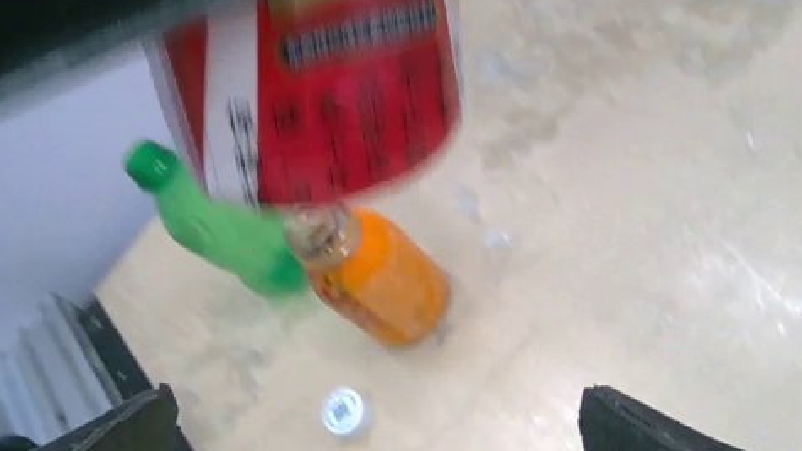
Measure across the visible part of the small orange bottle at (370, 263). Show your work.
Actual size ≈ 5.9 cm
Opposite edges: (331, 305), (401, 232)
Size in pixels = √((401 - 331)² + (305 - 232)²) = 101 px
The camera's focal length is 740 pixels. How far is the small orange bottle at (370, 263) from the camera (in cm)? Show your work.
Depth = focal length × actual size / size in pixels = 740 × 5.9 / 101 = 43.2 cm
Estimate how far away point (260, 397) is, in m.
0.519
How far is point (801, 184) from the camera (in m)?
0.394
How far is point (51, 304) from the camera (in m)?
0.694
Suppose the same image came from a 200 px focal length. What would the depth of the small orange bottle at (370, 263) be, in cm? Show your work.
Depth = focal length × actual size / size in pixels = 200 × 5.9 / 101 = 11.7 cm
